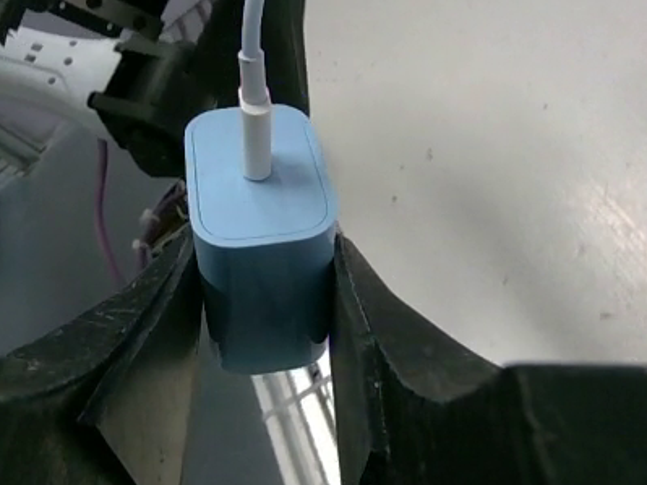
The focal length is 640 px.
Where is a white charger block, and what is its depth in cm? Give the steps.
Pixel: (263, 232)
Endpoints: (194, 249), (334, 226)
Apparent size = √((334 - 194)² + (249 - 226)²) = 142 px
True size ≈ 2.6 cm
Distance from the camera = focal length × true size / apparent size = 640 × 2.6 / 142 = 11.7 cm
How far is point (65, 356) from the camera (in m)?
0.08
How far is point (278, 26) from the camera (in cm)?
21.4
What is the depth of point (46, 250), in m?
0.68
